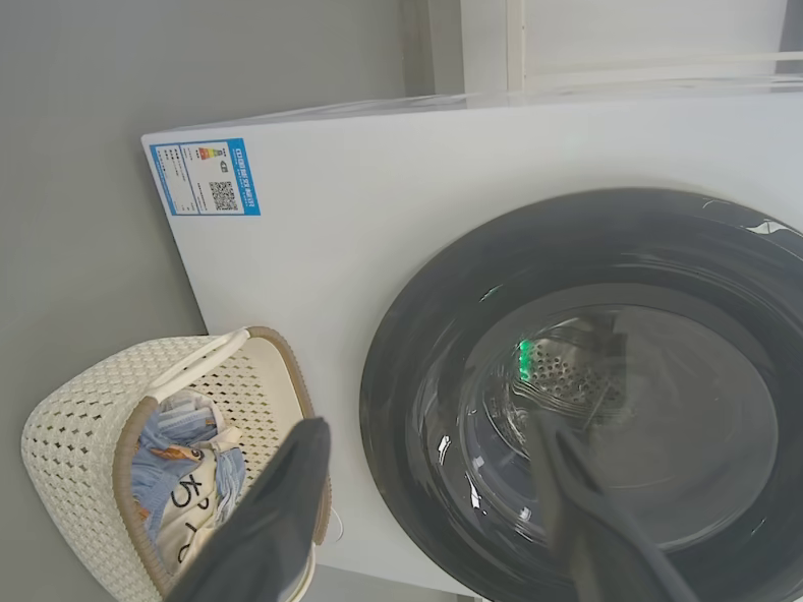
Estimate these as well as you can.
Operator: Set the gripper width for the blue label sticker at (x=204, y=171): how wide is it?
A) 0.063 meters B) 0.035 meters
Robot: A
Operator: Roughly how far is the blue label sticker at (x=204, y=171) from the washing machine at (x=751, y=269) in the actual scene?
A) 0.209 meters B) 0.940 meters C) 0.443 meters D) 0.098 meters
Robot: C
